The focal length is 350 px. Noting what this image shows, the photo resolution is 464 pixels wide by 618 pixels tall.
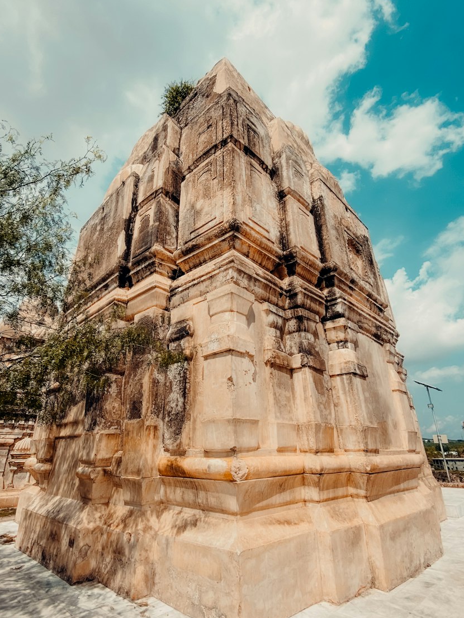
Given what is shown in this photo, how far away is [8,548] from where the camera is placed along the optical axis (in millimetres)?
6162

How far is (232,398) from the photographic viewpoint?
399cm

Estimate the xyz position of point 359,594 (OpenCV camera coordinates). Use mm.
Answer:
(1549, 3468, 4211)

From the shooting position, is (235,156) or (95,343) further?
(235,156)

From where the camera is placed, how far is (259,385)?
180 inches

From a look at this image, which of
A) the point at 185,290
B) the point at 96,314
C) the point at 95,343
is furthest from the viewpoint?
the point at 96,314

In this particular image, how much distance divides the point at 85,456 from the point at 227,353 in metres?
2.80

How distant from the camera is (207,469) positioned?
149 inches

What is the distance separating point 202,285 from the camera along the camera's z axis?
5.14 m

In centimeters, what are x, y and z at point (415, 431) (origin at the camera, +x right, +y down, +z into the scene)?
(387, 258, 744)

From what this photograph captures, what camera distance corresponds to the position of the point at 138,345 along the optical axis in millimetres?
4953

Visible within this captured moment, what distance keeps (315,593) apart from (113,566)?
2447 mm

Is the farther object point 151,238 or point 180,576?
point 151,238

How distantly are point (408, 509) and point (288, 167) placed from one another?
243 inches

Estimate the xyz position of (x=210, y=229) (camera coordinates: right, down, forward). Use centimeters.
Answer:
(-33, -121, 529)

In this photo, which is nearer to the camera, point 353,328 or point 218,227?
point 218,227

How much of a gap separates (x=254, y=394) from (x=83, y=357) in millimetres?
2179

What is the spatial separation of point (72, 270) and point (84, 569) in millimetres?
4696

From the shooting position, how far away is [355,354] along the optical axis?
227 inches

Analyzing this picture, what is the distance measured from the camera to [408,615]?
368 centimetres

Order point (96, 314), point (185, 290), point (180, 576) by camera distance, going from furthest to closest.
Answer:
1. point (96, 314)
2. point (185, 290)
3. point (180, 576)

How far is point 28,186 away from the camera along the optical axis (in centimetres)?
471

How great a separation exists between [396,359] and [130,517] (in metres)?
6.28
